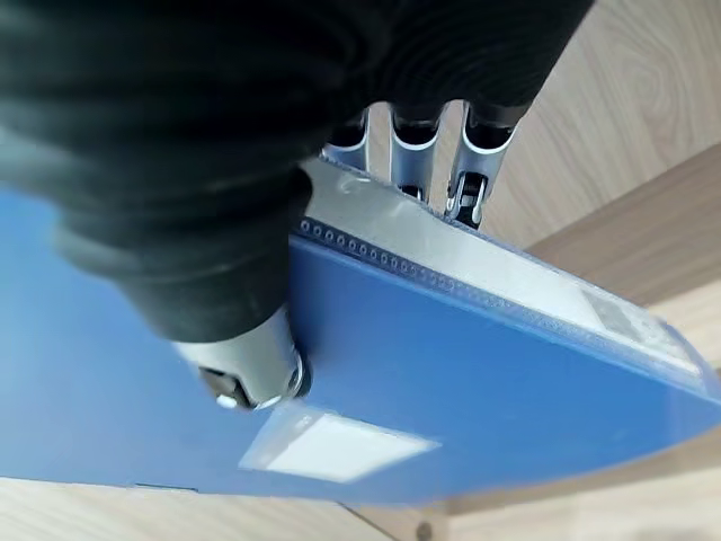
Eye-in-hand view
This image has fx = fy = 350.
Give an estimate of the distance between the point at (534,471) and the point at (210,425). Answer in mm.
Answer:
192
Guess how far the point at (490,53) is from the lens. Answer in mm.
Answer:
61
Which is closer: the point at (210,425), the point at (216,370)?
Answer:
point at (216,370)
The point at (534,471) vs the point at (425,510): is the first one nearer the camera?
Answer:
Yep.
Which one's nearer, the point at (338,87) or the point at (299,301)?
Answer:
point at (338,87)
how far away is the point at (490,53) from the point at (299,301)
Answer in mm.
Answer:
67
